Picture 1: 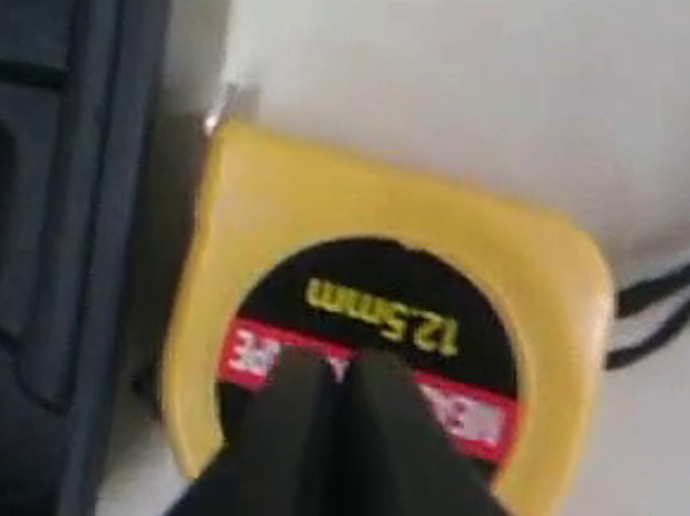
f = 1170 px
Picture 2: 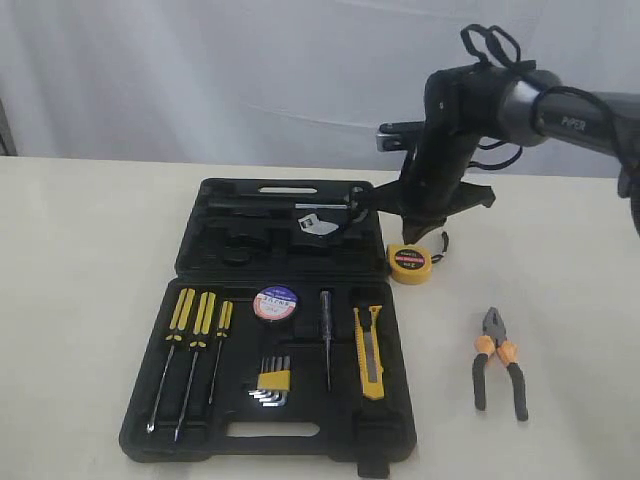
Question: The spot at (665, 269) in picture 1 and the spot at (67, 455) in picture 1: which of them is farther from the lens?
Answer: spot at (665, 269) in picture 1

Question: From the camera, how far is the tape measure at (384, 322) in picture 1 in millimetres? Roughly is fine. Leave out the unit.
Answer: 153

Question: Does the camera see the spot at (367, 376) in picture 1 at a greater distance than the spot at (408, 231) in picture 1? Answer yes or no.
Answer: No.

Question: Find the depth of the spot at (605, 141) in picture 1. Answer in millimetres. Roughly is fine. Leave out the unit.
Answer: 169

